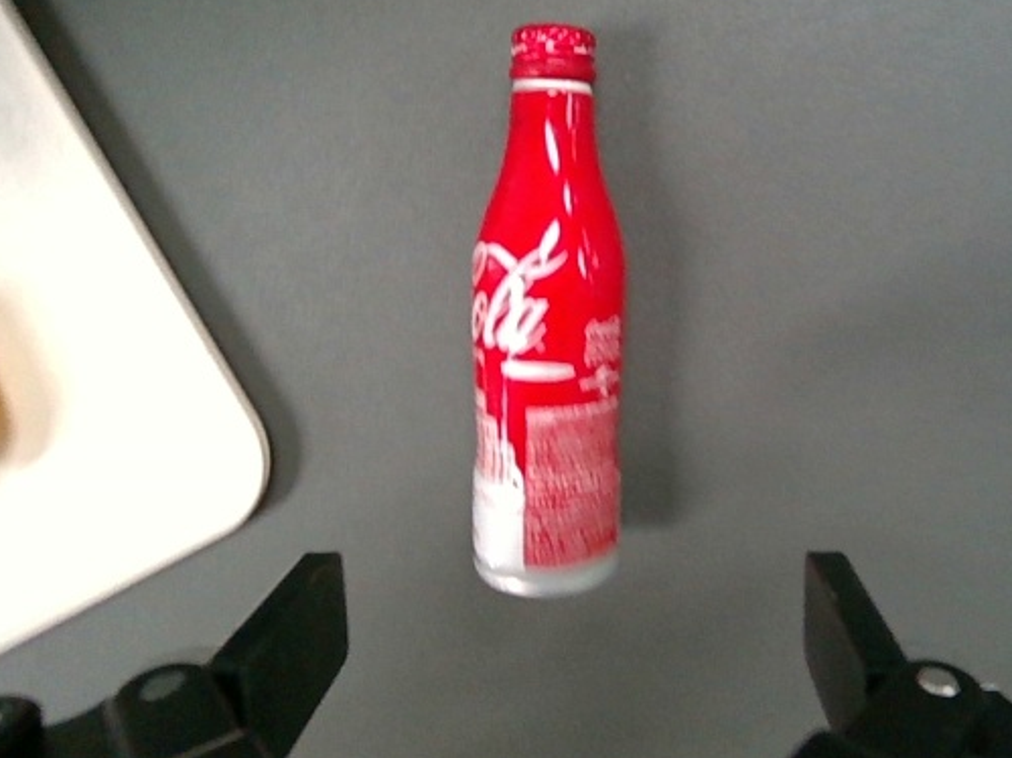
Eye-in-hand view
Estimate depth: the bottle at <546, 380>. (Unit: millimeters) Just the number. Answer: 247
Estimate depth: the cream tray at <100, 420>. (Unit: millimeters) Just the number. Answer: 323
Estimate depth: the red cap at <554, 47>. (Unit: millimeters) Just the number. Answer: 246
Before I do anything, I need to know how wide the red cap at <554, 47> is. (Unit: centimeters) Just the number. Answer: 1.8
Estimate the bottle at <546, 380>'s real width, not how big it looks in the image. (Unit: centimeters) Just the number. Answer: 4.9
